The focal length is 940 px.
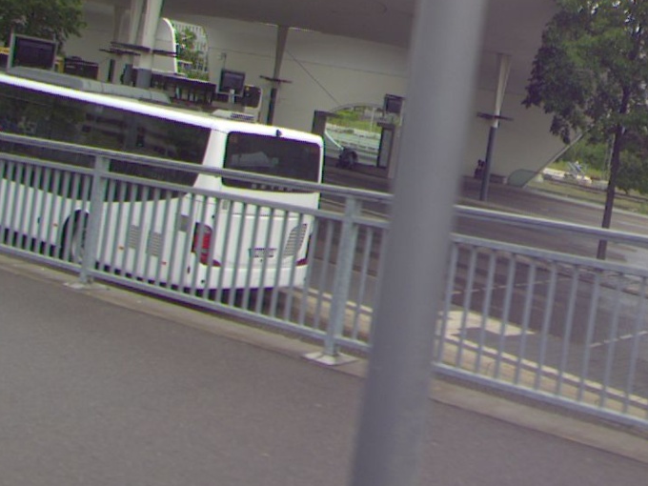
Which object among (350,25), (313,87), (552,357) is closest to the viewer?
(552,357)

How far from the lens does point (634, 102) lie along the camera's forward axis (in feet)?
80.9

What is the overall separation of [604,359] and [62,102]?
11.2m

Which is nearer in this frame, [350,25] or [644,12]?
[644,12]

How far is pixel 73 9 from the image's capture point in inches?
2590

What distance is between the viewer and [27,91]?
1974 centimetres

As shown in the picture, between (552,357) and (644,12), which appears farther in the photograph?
(644,12)

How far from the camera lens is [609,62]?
79.3ft

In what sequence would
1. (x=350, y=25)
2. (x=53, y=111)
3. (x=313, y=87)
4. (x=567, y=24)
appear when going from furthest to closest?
(x=313, y=87) > (x=350, y=25) > (x=567, y=24) > (x=53, y=111)

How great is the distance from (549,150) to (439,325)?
36257 millimetres

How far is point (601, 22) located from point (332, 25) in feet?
64.7

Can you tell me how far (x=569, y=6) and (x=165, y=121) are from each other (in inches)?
516

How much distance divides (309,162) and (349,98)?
4592cm

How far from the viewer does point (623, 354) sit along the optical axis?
1748cm

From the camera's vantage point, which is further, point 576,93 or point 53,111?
point 576,93

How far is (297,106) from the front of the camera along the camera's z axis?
66.0 m

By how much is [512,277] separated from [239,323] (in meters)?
11.7

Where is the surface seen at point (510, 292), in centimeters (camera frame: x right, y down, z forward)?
(98, 26, 491)

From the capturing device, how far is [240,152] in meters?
16.2

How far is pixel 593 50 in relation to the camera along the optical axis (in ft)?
78.8

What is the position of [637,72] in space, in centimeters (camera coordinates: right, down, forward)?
(840, -442, 2421)

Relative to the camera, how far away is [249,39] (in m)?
68.1

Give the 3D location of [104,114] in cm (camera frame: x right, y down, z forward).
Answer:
(-380, -225, 1828)
